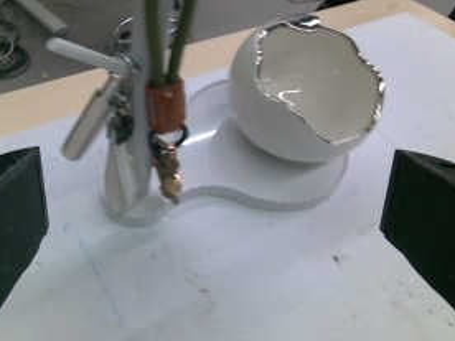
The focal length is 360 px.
Ignore everything else; how wide is the bowl? (Unit: mm) A rough figure will do. Just the number.
122

